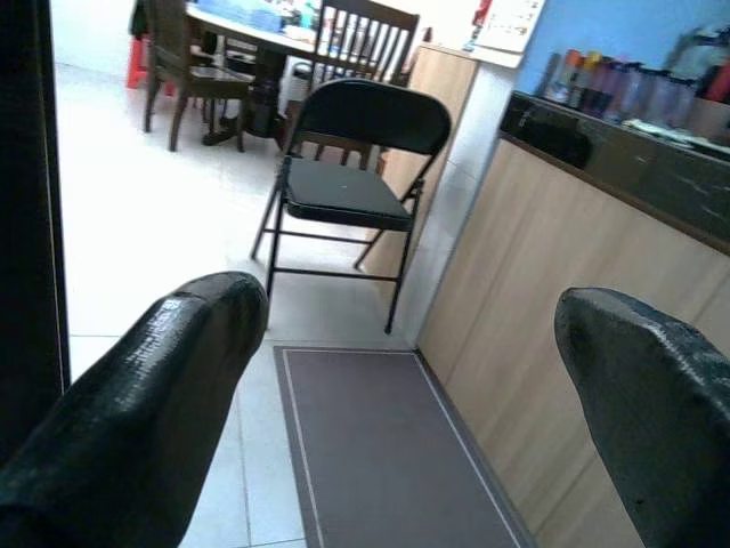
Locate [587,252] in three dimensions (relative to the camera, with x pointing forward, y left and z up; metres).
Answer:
(0.909, -0.440, 0.032)

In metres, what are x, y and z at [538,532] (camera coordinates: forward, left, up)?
(0.950, -0.359, -0.544)

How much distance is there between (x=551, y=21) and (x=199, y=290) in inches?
49.39

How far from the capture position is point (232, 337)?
0.285 ft

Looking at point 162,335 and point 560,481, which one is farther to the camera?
point 560,481

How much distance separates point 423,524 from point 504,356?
409mm

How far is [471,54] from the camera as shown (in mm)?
1313

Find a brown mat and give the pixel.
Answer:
(376,458)

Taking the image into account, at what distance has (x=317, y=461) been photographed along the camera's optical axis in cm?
100.5

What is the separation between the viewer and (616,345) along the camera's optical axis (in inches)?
3.21

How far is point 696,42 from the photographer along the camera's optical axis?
101.1 cm

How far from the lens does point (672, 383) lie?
68mm

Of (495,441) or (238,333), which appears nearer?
(238,333)

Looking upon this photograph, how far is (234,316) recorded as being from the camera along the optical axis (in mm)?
87

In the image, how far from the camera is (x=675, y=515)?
6.6 cm

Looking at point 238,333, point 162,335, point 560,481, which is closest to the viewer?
point 162,335

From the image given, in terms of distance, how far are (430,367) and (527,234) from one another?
52.8 cm

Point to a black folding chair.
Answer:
(348, 171)

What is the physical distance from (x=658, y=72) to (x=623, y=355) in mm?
1241
